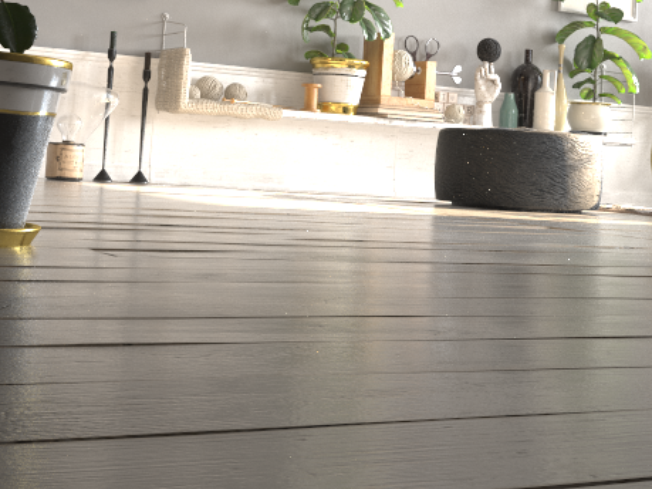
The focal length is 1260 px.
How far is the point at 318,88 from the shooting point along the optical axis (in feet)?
20.2

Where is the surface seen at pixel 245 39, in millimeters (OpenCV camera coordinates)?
(-403, -1016, 6177)

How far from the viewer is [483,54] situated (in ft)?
21.8

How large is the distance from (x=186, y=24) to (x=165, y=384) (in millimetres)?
5278

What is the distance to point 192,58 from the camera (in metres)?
6.06

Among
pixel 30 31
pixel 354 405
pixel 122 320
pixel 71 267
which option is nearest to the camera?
pixel 354 405

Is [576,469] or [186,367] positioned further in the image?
[186,367]

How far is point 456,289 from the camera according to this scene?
5.66ft

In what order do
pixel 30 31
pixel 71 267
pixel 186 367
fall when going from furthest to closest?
pixel 30 31 → pixel 71 267 → pixel 186 367

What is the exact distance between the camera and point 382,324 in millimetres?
1313

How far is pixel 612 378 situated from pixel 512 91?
597cm

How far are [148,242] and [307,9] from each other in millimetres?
4273

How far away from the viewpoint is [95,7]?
579 cm

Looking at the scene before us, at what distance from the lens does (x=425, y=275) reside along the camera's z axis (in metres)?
1.92

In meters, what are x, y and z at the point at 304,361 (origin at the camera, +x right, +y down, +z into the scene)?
(-0.02, 0.09, 1.05)

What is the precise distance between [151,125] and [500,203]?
69.4 inches

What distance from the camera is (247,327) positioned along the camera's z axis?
1234mm

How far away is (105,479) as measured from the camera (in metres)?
0.65

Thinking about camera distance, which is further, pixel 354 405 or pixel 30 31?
pixel 30 31

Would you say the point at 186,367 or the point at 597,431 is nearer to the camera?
the point at 597,431

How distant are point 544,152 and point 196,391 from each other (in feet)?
14.7

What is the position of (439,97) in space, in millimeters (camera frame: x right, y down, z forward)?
(604, -779, 6646)

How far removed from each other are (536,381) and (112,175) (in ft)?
16.5
